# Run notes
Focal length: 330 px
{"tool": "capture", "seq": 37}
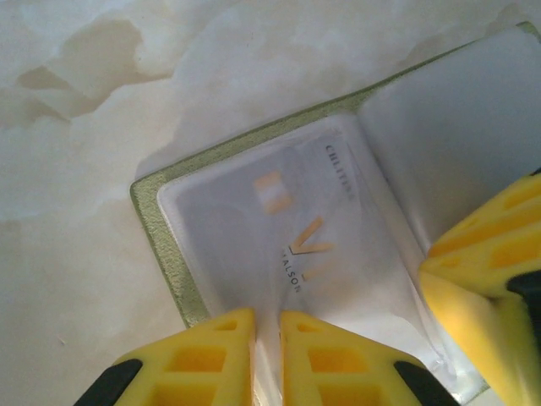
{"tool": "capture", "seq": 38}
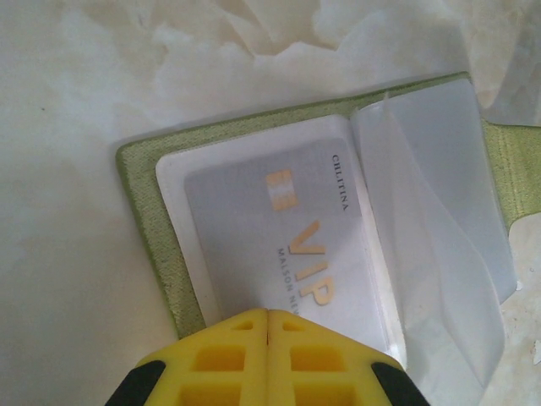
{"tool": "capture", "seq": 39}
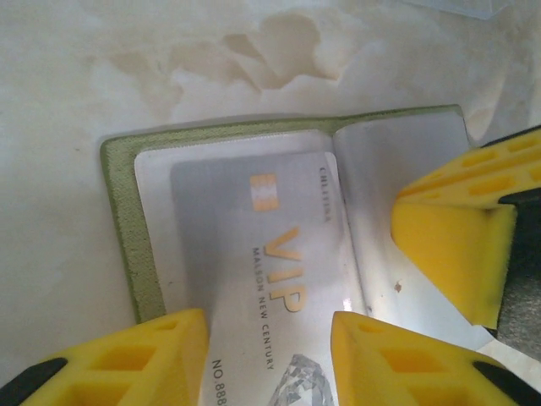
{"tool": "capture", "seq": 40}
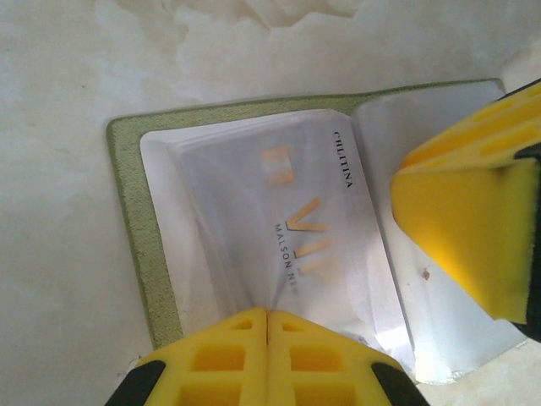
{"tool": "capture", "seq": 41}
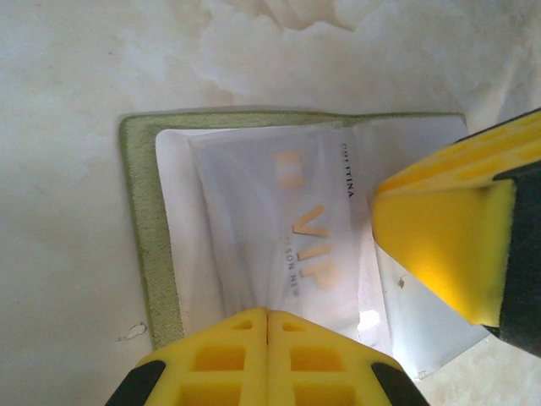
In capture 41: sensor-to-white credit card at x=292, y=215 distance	0.10 m.
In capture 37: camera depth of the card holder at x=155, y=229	0.10 m.
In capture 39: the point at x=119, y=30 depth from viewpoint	0.09 m.
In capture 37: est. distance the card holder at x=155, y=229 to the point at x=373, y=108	0.08 m.
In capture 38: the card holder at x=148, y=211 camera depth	0.09 m.
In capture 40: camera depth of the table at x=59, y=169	0.09 m.
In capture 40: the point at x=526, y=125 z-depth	0.07 m.
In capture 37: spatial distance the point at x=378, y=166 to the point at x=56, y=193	0.10 m.
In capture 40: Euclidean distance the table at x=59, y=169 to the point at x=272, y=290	0.07 m.
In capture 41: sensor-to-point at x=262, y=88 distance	0.11 m.
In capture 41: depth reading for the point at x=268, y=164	0.10 m.
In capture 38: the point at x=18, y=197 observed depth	0.07 m.
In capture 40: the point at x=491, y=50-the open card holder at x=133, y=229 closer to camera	The open card holder at x=133, y=229.
